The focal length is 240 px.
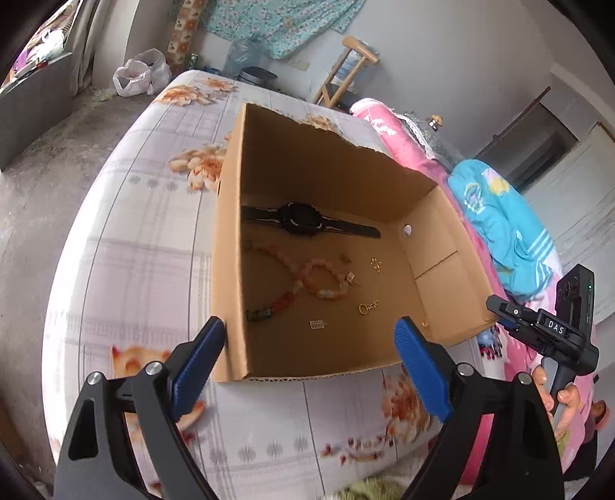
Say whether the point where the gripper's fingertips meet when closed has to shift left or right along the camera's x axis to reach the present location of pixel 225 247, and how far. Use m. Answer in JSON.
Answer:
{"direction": "left", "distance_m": 0.052}

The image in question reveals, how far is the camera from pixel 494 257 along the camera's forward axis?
56.4cm

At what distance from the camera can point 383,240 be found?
0.355 m

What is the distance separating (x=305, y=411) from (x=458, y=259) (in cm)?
27.1

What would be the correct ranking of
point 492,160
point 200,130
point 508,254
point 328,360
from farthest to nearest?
point 492,160, point 508,254, point 200,130, point 328,360

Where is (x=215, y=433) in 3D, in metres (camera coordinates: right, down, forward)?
(-0.075, 0.140, 0.141)

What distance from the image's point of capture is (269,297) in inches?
8.88

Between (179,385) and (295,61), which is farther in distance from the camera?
(295,61)

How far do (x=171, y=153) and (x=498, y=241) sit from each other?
83.3cm

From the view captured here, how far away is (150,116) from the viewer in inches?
10.59

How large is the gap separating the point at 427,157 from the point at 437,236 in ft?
1.728

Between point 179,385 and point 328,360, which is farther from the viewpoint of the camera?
point 328,360

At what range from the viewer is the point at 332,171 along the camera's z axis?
0.274 metres

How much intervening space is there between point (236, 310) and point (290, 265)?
0.151m

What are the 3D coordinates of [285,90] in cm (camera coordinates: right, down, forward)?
(-19.8, -145.4, 164.7)

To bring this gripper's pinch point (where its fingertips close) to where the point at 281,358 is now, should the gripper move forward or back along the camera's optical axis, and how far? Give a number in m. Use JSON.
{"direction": "forward", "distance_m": 0.072}

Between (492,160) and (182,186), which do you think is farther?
(492,160)

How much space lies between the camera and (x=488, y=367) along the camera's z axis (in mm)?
319

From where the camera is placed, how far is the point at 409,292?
327mm

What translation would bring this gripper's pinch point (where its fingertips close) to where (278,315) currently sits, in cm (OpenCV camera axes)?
(-2.8, 1.9, 9.1)

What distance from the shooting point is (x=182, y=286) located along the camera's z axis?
0.629 ft

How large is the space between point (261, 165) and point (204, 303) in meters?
0.161

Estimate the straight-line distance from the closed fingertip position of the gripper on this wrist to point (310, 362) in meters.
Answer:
0.105

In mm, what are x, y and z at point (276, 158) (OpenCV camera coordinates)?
(-35, -113, 246)

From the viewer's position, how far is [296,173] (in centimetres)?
26.9

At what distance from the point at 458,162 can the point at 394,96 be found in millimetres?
1368

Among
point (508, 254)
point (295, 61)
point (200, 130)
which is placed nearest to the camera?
point (200, 130)
